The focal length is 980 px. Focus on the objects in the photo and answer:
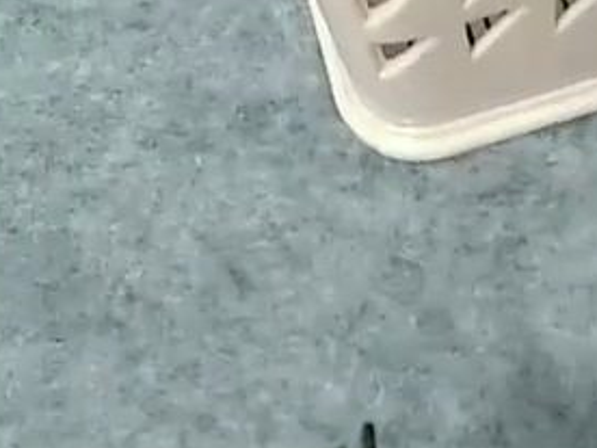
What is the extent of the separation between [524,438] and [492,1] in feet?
0.23

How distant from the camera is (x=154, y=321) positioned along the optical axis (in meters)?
0.18

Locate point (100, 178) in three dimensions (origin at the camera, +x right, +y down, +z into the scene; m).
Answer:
(-0.037, -0.008, 0.193)

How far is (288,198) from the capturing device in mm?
184

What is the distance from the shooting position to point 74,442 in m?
0.17

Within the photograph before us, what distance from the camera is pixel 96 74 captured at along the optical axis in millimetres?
201

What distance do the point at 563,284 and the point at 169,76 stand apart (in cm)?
8.6

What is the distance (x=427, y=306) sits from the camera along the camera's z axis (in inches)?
6.72

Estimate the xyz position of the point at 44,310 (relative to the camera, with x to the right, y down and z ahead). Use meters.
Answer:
(-0.045, 0.016, 0.184)

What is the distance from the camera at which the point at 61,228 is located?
190mm

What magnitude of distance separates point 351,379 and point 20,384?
58mm

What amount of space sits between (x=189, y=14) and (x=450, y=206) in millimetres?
66

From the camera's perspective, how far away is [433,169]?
0.18m

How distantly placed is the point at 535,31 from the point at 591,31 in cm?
1.1

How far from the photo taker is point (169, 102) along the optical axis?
0.643 feet

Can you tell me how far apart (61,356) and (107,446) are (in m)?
0.02

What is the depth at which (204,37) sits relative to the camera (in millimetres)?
199

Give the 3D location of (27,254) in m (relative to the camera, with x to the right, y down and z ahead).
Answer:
(-0.049, 0.006, 0.189)
